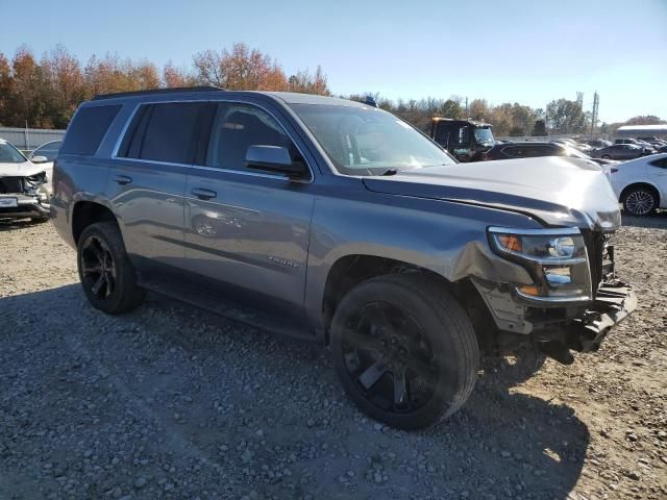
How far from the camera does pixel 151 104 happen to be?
4434 millimetres

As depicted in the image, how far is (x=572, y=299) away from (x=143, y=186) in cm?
330

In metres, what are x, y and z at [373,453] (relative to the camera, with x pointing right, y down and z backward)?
(0.22, 1.11, -2.81)

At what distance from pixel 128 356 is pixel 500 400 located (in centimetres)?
274

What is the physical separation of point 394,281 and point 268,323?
1.00 m

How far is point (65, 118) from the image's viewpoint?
45.1 meters

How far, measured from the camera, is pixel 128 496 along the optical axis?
8.08 ft

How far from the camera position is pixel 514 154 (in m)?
12.8

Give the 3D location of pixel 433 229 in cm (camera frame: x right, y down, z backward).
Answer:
(52, -11, -268)

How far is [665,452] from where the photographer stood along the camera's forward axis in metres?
2.84

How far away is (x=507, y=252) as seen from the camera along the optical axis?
247cm

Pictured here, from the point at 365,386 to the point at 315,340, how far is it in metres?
0.44

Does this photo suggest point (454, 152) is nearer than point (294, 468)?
No

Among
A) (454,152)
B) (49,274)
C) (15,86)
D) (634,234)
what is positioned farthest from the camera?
(15,86)

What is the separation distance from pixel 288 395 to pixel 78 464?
1266mm

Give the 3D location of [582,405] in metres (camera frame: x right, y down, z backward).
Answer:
(1.60, 1.00, -3.30)

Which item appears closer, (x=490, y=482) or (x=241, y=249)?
(x=490, y=482)

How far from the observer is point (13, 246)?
25.5 feet

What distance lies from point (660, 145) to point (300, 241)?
48822mm

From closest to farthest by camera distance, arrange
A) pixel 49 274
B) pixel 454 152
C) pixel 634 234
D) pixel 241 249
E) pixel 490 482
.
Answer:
pixel 490 482
pixel 241 249
pixel 49 274
pixel 634 234
pixel 454 152

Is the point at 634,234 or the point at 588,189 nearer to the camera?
the point at 588,189

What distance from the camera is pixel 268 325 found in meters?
3.39

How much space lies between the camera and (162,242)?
13.6 feet
